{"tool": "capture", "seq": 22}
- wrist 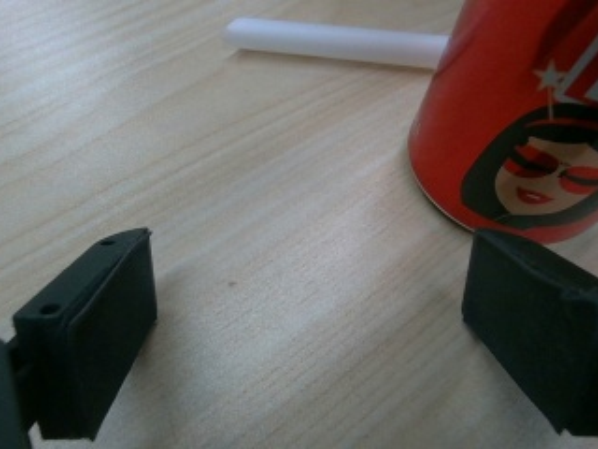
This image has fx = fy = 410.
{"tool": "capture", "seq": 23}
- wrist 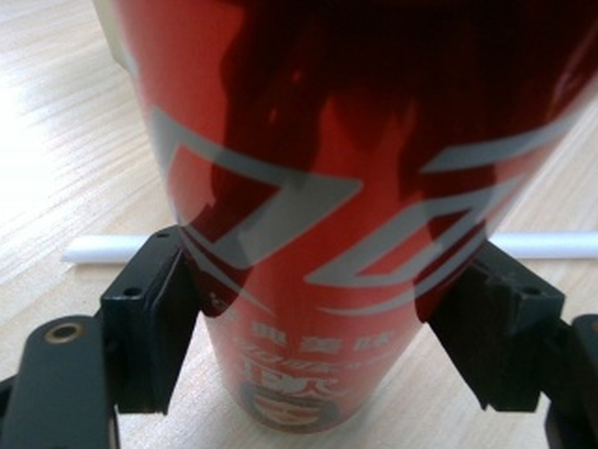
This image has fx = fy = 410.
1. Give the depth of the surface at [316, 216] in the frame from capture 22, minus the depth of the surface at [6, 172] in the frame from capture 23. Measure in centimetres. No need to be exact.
-8 centimetres
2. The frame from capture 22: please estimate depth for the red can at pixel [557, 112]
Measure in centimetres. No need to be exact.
8 centimetres
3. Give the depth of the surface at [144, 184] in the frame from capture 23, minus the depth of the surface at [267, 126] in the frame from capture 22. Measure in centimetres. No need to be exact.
6 centimetres
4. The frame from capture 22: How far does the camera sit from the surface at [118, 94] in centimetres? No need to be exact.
14 centimetres
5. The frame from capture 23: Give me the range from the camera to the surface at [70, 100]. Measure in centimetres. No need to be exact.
23 centimetres
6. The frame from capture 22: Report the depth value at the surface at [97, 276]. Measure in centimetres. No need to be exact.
7 centimetres
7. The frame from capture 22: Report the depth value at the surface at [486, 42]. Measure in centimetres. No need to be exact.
8 centimetres
